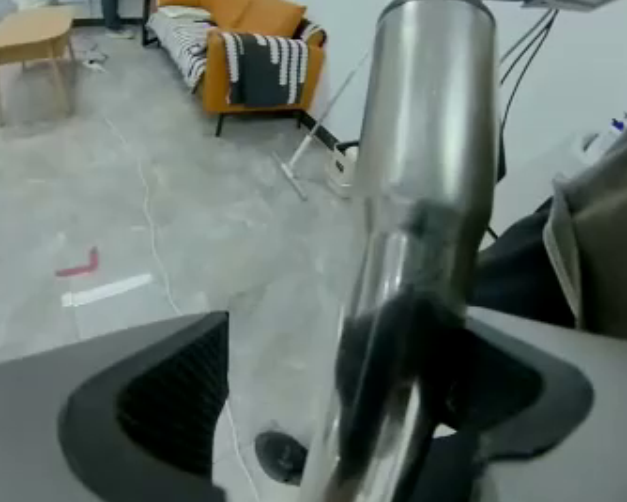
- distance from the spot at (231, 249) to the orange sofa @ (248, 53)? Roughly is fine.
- 0.88 m
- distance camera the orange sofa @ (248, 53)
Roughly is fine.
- 1.07 m
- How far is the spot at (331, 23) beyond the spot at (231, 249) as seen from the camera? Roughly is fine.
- 0.19 m
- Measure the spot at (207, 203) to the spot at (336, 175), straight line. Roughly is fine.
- 0.60 m
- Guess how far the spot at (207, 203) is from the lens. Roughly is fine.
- 1.12 m
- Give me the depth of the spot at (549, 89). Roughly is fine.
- 0.68 m
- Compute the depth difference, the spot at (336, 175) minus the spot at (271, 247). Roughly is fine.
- 0.22 m
